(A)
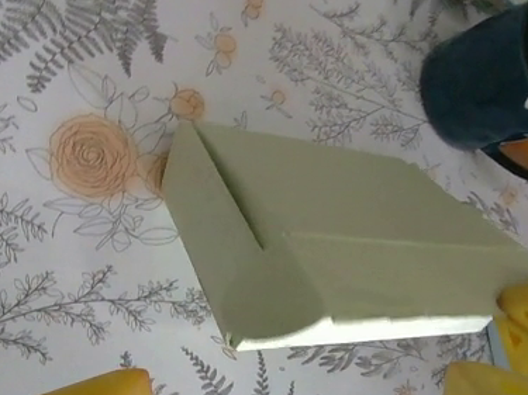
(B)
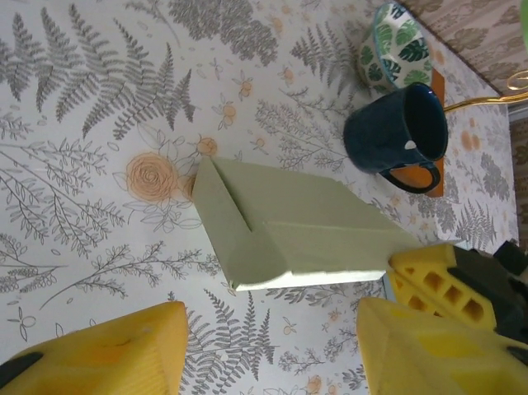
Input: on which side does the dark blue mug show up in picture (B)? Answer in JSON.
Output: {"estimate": "right"}
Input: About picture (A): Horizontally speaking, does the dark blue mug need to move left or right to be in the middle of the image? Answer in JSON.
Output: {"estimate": "left"}
